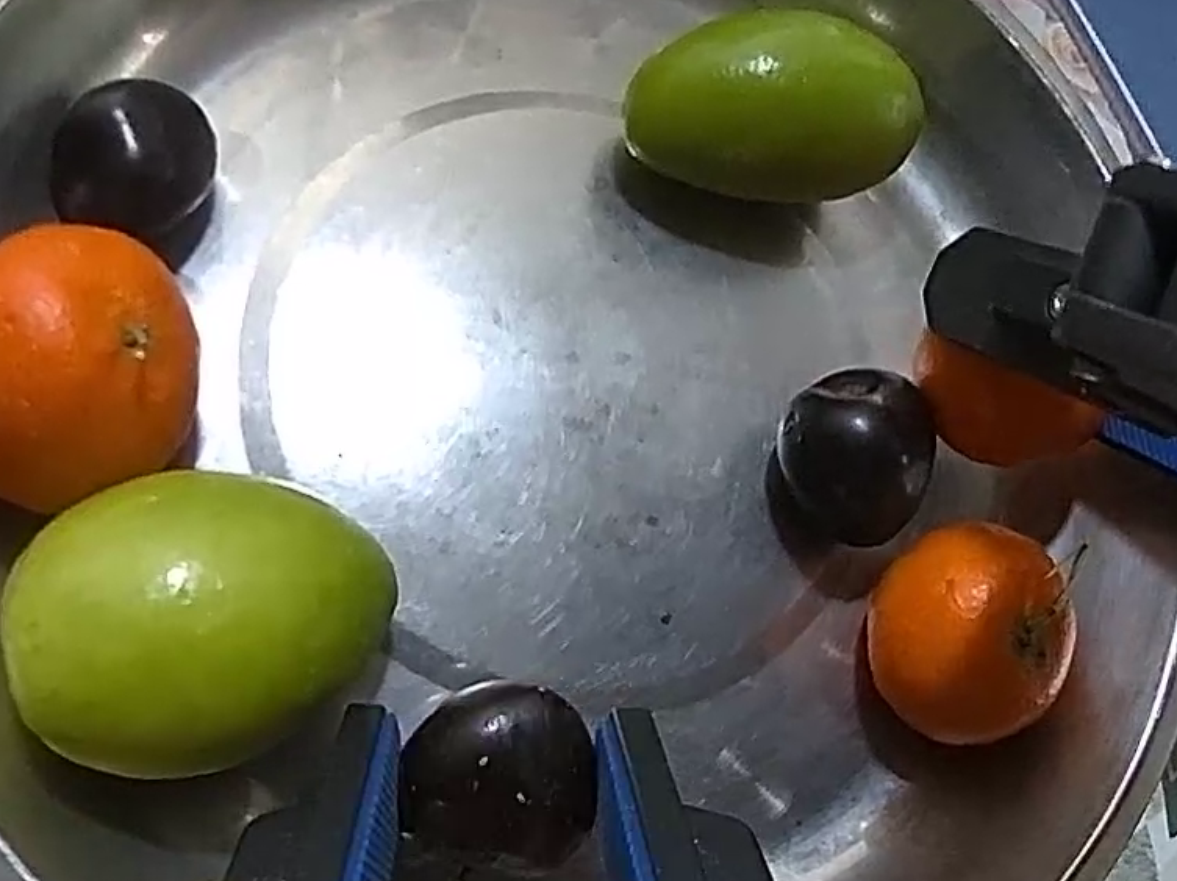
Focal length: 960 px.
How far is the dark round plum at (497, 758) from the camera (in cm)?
12.3
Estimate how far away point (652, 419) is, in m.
0.161
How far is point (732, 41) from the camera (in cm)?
14.9
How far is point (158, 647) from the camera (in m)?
0.104
